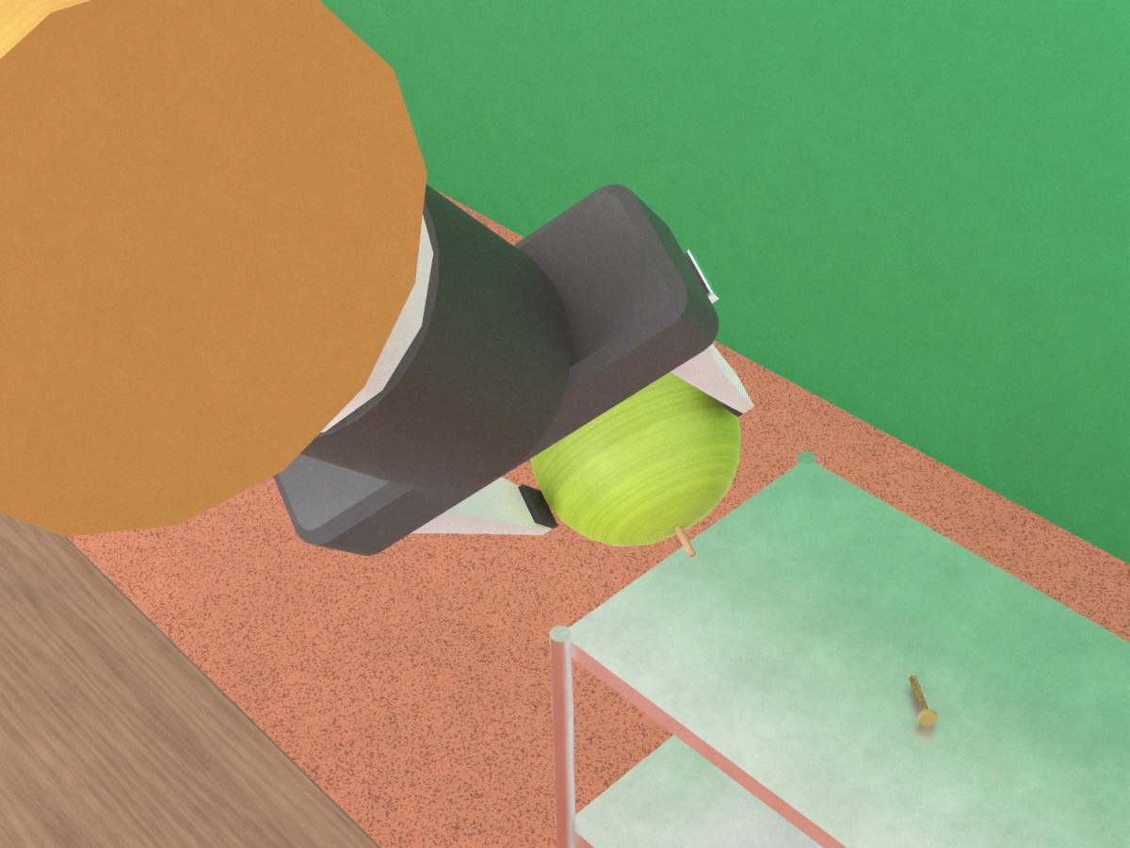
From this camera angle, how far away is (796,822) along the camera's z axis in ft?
3.413

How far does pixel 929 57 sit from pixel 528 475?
0.903 metres

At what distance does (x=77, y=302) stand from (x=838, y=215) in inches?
89.52

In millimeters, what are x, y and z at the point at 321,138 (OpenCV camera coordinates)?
(-34, -40, 207)

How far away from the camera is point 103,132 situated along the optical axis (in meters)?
0.184

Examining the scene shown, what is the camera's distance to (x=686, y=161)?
259.1 cm

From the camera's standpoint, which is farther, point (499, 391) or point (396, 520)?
point (396, 520)

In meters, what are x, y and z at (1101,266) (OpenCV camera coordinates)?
(0.746, -0.219, 2.071)

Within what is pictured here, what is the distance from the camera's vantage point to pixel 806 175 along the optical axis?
2.400m

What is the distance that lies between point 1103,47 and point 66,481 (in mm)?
1943

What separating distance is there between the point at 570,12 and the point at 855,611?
1716mm

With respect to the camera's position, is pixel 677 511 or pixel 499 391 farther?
pixel 677 511

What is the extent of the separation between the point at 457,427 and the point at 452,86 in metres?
2.776

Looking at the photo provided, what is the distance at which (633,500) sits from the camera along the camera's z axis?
17.73 inches

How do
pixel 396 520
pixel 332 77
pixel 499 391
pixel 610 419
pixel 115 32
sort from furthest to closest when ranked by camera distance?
pixel 610 419 → pixel 396 520 → pixel 499 391 → pixel 332 77 → pixel 115 32

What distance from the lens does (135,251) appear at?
19.5 cm

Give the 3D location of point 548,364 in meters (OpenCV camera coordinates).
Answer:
(-0.004, -0.013, 0.331)

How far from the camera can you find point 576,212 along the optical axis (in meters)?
0.352

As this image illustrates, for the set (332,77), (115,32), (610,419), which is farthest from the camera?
(610,419)

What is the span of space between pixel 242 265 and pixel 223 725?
71.5 cm

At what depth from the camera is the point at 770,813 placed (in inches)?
52.01

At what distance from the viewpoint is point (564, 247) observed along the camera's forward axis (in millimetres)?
352
